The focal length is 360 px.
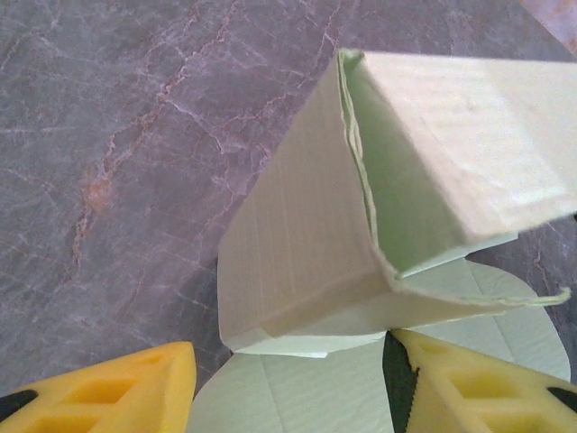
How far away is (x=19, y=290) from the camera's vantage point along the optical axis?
0.402 feet

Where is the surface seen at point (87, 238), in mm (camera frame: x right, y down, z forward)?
(-77, 8, 138)

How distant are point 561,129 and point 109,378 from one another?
0.107 m

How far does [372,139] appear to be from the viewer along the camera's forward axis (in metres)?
0.061

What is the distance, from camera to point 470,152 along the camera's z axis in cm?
6.0

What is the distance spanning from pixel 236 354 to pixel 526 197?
118mm

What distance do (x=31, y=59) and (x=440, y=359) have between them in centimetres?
19.7

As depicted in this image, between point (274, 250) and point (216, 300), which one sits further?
point (216, 300)

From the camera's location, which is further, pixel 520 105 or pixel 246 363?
pixel 246 363

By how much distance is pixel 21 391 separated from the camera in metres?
0.063

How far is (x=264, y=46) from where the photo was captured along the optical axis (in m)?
0.226

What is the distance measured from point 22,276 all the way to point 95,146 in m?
0.061

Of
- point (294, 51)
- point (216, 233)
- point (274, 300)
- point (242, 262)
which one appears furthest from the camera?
point (294, 51)

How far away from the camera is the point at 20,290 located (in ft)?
0.403

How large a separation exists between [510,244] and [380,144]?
0.235 m

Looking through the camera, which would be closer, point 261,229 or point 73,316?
point 261,229

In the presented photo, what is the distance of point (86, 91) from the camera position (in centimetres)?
16.4

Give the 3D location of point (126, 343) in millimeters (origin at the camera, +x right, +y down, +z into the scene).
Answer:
(-58, 46, 129)

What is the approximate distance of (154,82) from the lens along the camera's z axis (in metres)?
0.181

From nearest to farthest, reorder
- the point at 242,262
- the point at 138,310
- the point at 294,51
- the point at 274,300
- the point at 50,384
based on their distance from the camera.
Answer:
1. the point at 50,384
2. the point at 274,300
3. the point at 242,262
4. the point at 138,310
5. the point at 294,51

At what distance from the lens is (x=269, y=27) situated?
0.771 ft

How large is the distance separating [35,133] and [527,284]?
29.1 cm

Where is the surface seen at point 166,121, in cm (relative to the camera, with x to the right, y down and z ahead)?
(-5.8, -4.7, 17.4)
